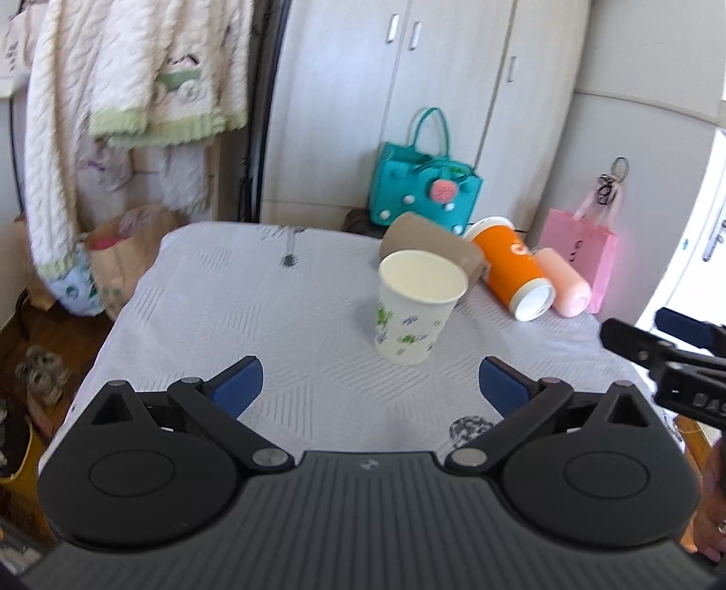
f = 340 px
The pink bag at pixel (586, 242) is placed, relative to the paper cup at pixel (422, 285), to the right in this shot.
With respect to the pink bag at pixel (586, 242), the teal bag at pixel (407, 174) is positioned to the left in the frame.
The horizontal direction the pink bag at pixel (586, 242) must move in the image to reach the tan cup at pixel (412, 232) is left.
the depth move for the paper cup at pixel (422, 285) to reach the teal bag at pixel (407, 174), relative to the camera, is farther
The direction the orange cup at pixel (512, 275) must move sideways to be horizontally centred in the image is left.
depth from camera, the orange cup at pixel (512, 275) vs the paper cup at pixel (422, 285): farther
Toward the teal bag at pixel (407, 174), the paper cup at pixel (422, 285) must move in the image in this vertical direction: up.
